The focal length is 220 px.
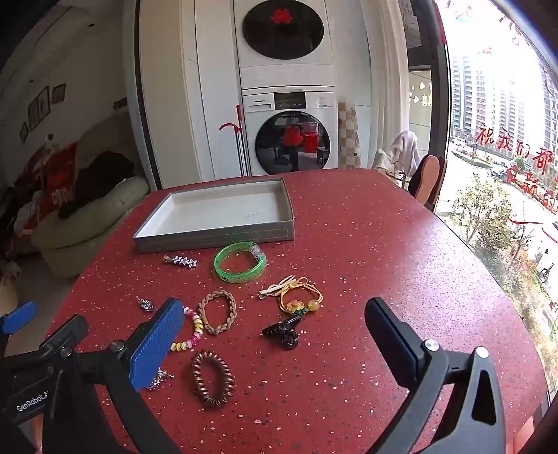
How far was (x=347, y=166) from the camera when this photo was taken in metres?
1.416

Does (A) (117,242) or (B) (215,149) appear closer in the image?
(A) (117,242)

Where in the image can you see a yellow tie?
(302, 297)

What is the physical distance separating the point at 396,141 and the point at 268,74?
2.738 ft

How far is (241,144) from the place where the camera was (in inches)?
44.00

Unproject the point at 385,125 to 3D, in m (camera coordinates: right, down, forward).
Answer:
(0.657, -0.659, 1.005)

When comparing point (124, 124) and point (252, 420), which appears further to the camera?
point (124, 124)

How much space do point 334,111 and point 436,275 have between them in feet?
4.177

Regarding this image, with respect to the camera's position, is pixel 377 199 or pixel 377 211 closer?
pixel 377 211

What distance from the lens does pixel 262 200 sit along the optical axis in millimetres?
469

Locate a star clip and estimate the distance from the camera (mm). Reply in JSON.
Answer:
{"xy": [180, 261], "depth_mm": 307}

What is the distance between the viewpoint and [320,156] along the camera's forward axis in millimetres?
1339

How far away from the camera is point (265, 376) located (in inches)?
6.69

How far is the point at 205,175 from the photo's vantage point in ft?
3.938

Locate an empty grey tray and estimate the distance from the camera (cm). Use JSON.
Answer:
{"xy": [216, 234], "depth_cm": 32.5}

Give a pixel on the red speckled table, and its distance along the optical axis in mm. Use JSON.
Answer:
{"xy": [366, 262], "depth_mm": 283}

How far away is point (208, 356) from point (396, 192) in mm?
519

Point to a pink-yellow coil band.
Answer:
[197,331]

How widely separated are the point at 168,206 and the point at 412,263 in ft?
1.703

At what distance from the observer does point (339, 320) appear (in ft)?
0.702

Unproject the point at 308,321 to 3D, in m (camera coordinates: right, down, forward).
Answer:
(0.038, 0.089, 0.218)

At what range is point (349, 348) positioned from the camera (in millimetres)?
184

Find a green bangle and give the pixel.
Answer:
[240, 262]
